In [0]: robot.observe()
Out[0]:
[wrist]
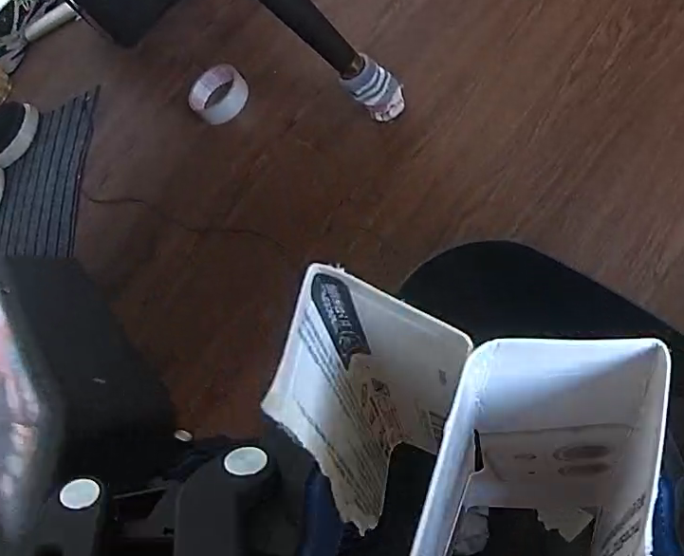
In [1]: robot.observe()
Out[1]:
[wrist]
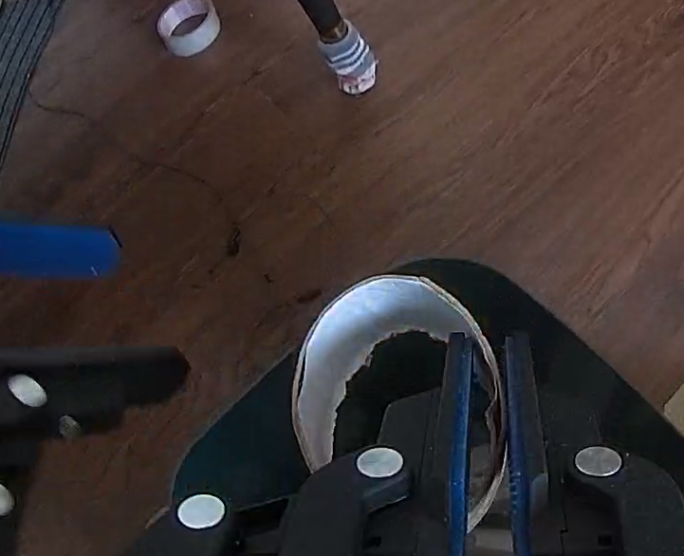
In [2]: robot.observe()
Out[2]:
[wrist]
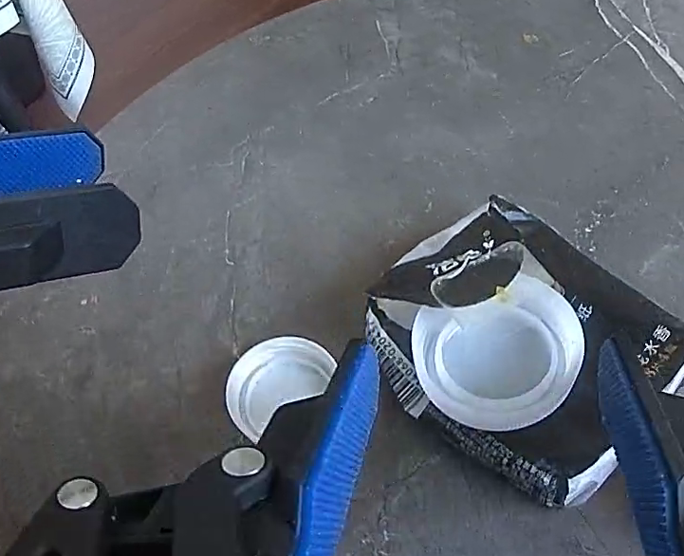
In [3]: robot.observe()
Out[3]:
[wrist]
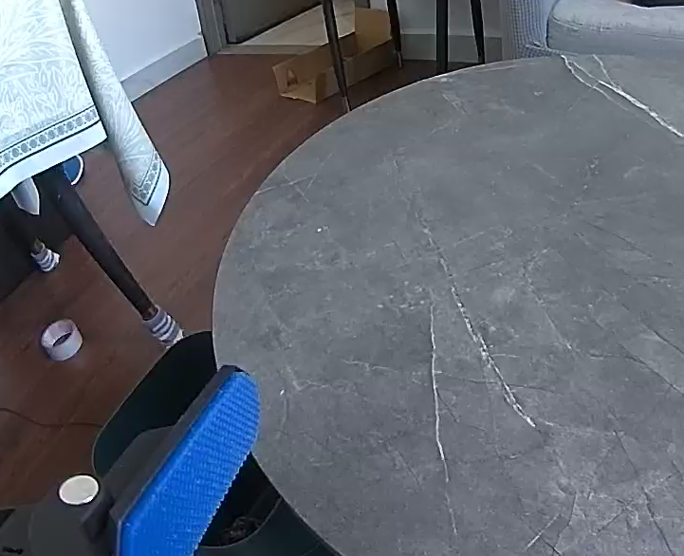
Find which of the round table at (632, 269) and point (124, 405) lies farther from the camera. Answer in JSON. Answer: {"result": "point (124, 405)"}
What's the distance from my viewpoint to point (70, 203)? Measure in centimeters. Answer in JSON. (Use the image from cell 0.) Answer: {"result_cm": 91.6}
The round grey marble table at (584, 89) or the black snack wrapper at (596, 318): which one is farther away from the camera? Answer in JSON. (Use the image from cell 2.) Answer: {"result": "round grey marble table"}
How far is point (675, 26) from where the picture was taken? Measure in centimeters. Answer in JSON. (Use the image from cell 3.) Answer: {"result_cm": 92.9}
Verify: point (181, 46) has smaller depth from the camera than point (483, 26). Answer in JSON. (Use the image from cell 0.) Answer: {"result": false}
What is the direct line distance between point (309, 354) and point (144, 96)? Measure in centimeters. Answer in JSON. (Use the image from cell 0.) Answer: {"result_cm": 94.7}
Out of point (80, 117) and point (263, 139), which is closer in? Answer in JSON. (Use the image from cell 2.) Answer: {"result": "point (263, 139)"}
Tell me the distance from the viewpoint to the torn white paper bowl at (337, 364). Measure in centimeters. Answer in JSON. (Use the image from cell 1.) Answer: {"result_cm": 12.5}
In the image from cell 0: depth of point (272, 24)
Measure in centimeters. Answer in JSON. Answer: {"result_cm": 85.2}
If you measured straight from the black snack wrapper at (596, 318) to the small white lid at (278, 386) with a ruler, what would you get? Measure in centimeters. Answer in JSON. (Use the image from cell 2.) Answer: {"result_cm": 8.6}
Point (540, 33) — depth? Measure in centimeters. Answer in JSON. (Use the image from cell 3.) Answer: {"result_cm": 107.0}
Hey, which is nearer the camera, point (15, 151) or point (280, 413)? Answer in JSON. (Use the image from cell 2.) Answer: {"result": "point (280, 413)"}
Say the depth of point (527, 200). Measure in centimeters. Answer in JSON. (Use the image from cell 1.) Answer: {"result_cm": 58.4}
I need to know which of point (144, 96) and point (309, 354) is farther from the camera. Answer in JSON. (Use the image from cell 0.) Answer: {"result": "point (144, 96)"}
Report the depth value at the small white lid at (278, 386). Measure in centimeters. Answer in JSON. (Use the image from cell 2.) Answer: {"result_cm": 15.9}
